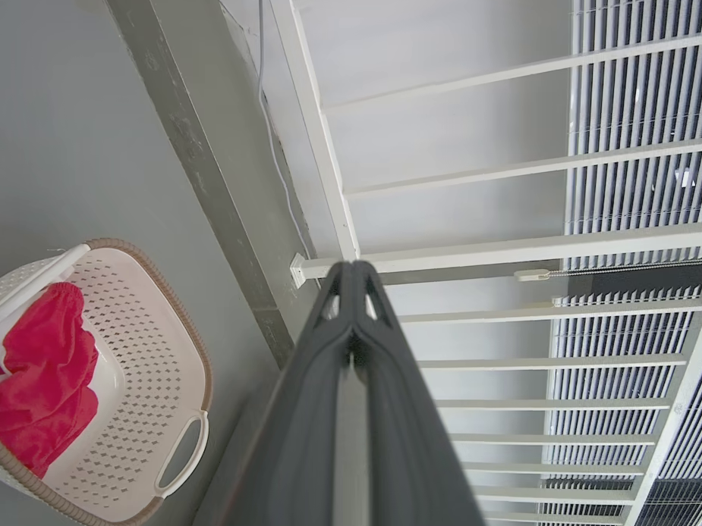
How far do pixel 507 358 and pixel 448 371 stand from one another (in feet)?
0.767

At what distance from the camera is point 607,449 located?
126.6 centimetres

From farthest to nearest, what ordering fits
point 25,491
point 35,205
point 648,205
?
point 648,205 > point 35,205 > point 25,491

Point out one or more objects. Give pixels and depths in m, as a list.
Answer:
- basket [149,355]: 0.523 m

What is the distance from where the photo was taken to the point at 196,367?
1.713ft

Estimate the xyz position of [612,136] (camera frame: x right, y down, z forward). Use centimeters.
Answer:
(54.2, -26.2, 76.5)

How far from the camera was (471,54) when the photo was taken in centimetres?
86.8

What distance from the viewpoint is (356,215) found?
1161mm

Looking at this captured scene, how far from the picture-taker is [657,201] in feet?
2.725

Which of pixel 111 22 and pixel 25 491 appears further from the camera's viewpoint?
pixel 111 22

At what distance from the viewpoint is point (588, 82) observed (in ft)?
2.378

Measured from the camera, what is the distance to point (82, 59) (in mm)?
514

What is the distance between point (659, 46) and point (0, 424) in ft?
3.395

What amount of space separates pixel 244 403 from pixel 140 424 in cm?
36.7

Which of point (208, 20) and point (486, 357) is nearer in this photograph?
point (208, 20)

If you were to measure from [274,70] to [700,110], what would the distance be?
94.4 cm

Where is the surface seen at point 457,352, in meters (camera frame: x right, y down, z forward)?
(0.356, 0.299, 1.265)

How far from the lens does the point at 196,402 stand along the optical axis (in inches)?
20.10
